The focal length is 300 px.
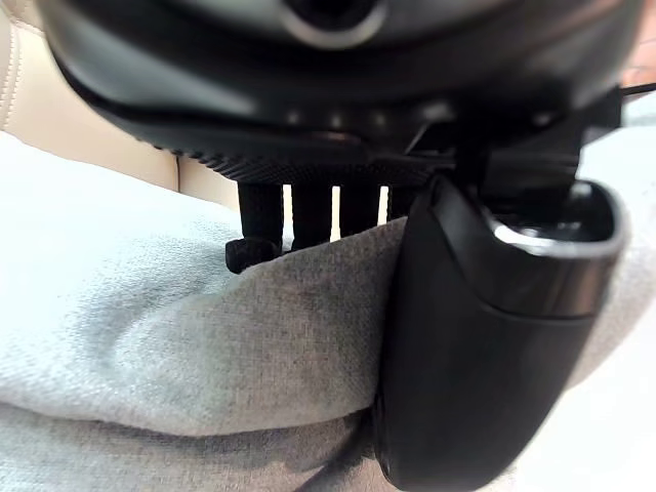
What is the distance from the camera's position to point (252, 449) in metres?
0.08

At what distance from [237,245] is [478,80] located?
3.25 inches

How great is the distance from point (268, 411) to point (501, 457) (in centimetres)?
5.2

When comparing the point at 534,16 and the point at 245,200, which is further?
the point at 245,200

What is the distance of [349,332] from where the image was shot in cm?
6.9

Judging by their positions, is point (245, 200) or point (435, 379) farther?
point (245, 200)

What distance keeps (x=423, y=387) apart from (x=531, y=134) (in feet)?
0.17

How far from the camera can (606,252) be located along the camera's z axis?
1.89 inches

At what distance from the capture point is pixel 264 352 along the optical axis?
0.07 metres

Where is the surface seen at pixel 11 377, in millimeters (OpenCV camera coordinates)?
(-74, 26, 67)

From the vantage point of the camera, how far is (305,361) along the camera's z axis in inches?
2.66

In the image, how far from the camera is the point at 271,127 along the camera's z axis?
53 mm

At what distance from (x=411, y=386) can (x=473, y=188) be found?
0.04 meters

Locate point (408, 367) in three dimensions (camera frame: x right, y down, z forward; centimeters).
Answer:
(1.5, 2.3, 6.7)

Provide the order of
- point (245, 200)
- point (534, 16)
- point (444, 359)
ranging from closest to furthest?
point (534, 16) < point (444, 359) < point (245, 200)

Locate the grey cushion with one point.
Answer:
(204,339)

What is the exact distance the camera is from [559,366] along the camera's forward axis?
0.182 ft

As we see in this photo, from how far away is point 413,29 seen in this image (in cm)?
3.9
